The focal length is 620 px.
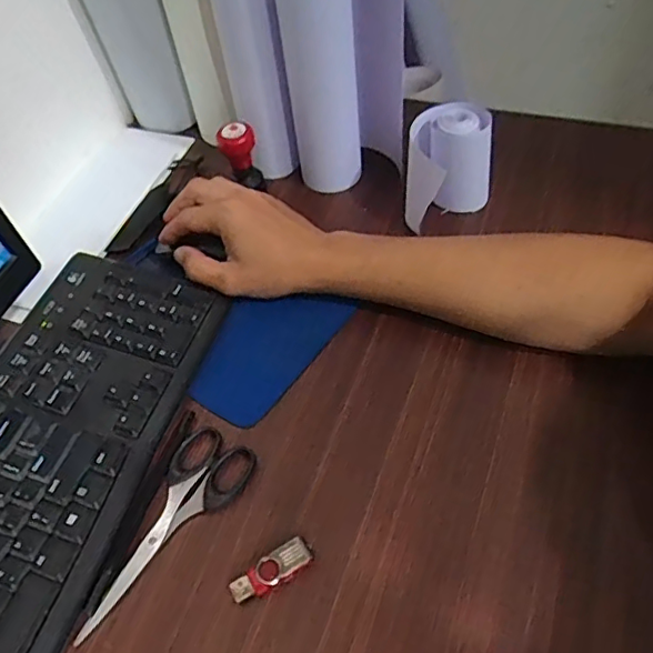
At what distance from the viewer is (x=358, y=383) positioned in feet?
1.567

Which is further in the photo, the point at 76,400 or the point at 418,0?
the point at 418,0

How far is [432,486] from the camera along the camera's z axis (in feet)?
1.373

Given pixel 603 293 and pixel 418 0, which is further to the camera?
pixel 418 0

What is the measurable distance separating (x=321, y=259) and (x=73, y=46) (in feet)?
1.152

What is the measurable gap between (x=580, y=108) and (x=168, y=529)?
1024 millimetres

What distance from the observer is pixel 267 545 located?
1.328 ft

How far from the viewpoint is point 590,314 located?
434mm

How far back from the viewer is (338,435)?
1.476ft

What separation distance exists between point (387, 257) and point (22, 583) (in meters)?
0.331

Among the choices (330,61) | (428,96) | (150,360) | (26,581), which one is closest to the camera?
(26,581)

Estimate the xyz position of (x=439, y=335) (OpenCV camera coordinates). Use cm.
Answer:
(9.1, 0.8, 50.5)

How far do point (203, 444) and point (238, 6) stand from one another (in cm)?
35.0

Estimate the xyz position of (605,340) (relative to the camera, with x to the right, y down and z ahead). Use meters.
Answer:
(0.197, 0.010, 0.439)

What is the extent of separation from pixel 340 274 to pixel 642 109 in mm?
817

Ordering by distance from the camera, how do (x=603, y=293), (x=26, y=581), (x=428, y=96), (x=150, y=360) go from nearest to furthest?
(x=26, y=581), (x=603, y=293), (x=150, y=360), (x=428, y=96)

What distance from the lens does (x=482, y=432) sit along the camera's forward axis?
1.459 ft

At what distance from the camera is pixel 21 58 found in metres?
0.577

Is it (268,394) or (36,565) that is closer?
(36,565)

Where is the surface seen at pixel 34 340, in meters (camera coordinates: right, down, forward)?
(-0.228, 0.011, 0.487)

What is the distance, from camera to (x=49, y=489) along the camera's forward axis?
0.417 m

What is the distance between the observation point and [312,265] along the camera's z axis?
49.9 cm

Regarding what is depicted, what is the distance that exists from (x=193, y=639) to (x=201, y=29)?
1.625 ft
